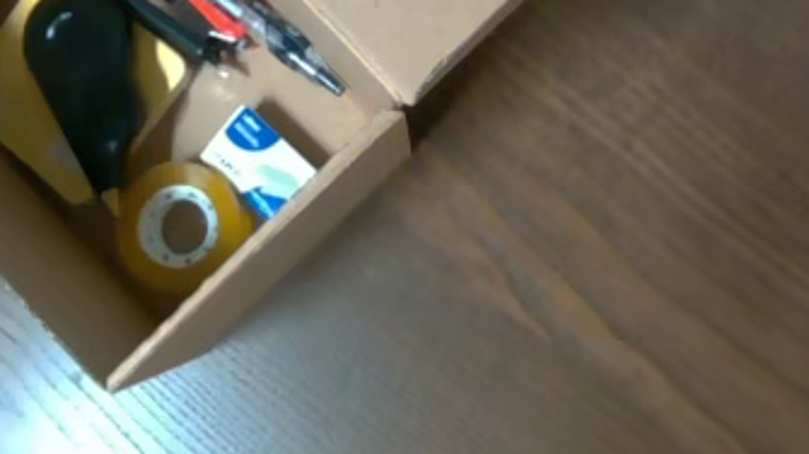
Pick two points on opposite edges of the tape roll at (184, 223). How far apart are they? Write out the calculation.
Actual size ≈ 5.8 cm
Edges: (128, 266), (228, 179)
Size in the image = √((228 − 128)² + (266 − 179)²) = 133 px
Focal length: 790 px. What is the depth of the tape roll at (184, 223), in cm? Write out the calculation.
Depth = focal length × actual size / size in the image = 790 × 5.8 / 133 = 34.5 cm
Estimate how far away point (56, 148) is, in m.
0.342
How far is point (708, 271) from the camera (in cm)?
32.5
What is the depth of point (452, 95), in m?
0.335
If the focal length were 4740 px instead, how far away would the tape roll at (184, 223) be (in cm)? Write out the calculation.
Depth = focal length × actual size / size in the image = 4740 × 5.8 / 133 = 206.7 cm
